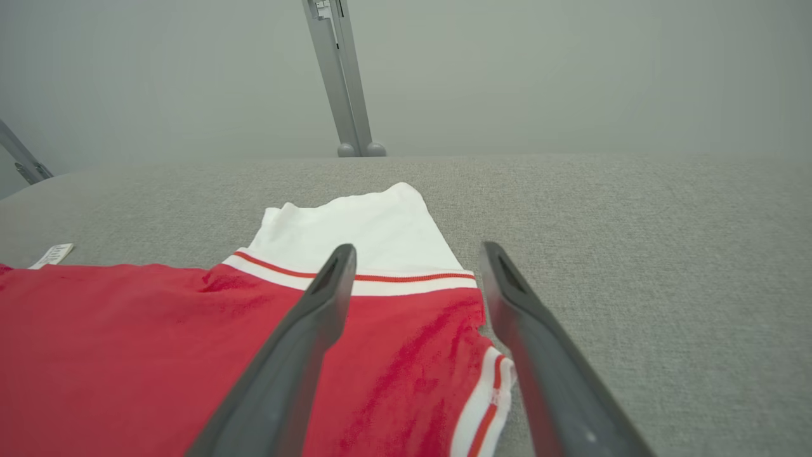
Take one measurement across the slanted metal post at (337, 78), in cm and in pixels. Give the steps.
Actual span ~ 7.3 cm
Endpoints: (323, 82), (360, 74)
Span in the image = sqrt((360 - 323)**2 + (82 - 74)**2) = 38 px
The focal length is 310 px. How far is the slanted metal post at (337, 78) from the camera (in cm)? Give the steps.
Depth = focal length * actual span / span in the image = 310 * 7.3 / 38 = 59.6 cm
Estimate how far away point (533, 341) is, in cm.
7.1
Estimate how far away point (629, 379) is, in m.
0.144
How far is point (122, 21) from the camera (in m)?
0.572
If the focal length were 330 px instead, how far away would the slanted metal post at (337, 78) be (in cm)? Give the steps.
Depth = focal length * actual span / span in the image = 330 * 7.3 / 38 = 63.4 cm
